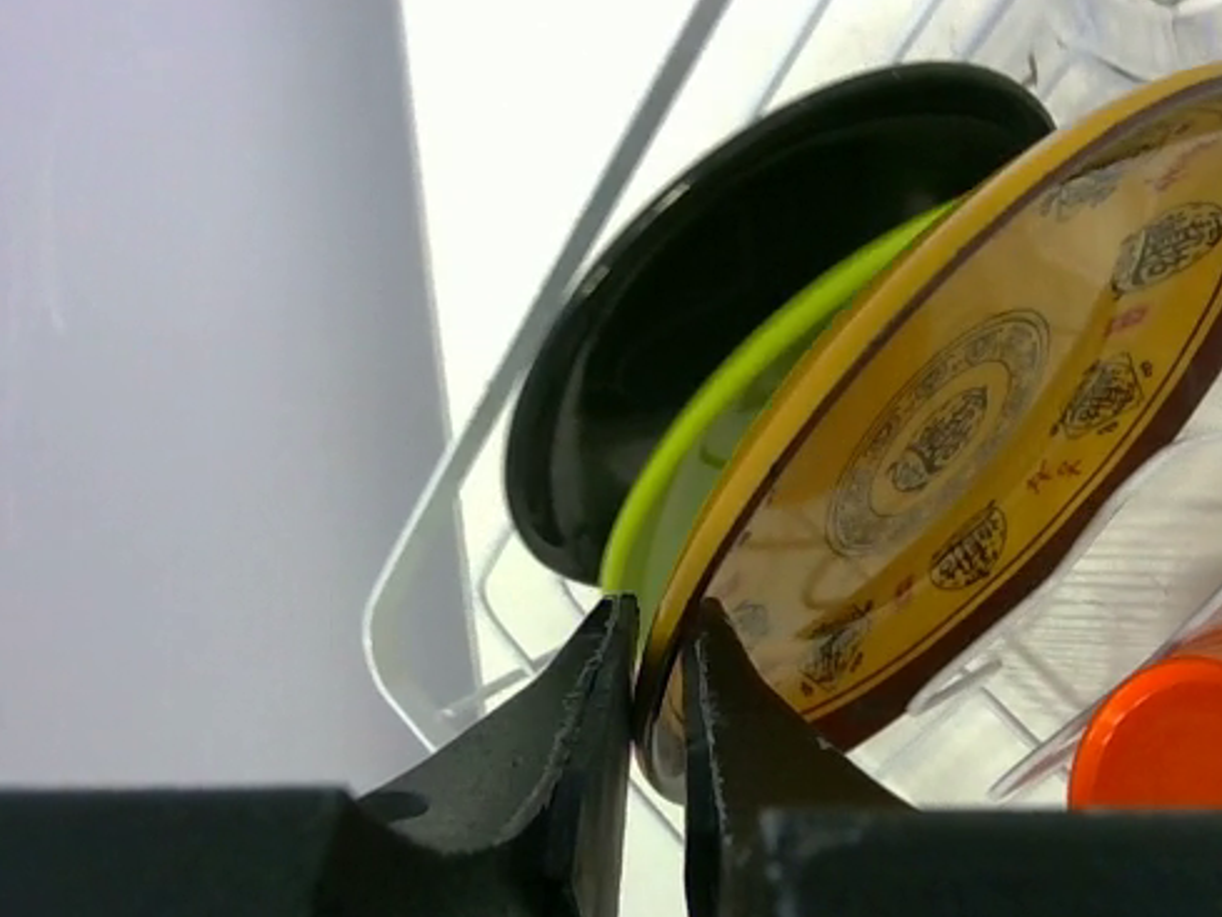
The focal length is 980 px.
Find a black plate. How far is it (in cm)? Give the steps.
Location: (883, 146)
Edges: (509, 504), (955, 63)
Size in the image = √((955 - 509)² + (504 - 63)²) = 627 px
Actual size ≈ 12.1 cm
Distance = focal length × actual size / size in the image = 980 × 12.1 / 627 = 18.9 cm
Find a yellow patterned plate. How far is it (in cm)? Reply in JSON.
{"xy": [1038, 346], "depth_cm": 16.9}
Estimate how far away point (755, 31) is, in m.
0.296
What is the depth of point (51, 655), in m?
0.312
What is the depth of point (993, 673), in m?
0.294
